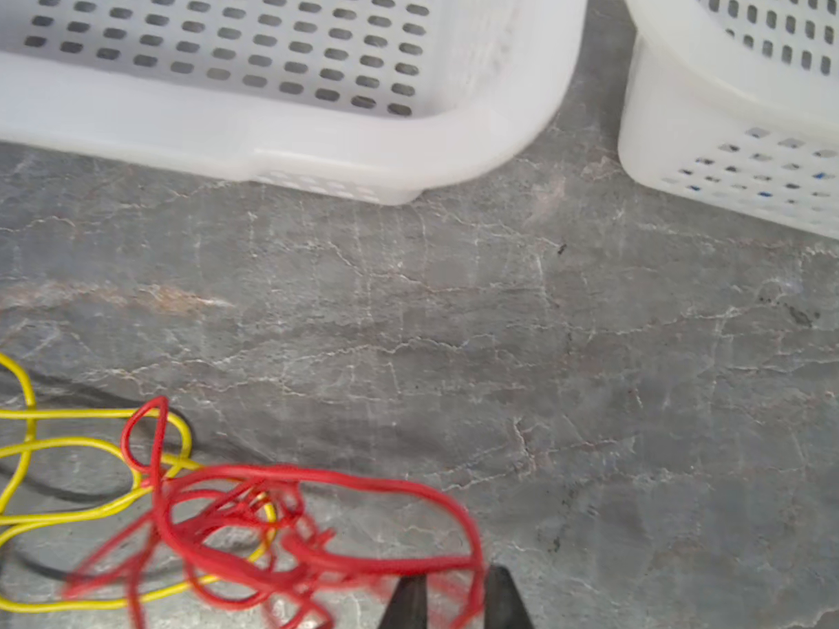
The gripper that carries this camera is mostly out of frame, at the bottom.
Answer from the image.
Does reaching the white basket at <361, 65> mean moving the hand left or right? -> Left
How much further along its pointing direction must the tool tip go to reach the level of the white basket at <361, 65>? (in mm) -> 169 mm
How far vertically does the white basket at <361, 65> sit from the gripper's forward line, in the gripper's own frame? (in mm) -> Up by 93 mm
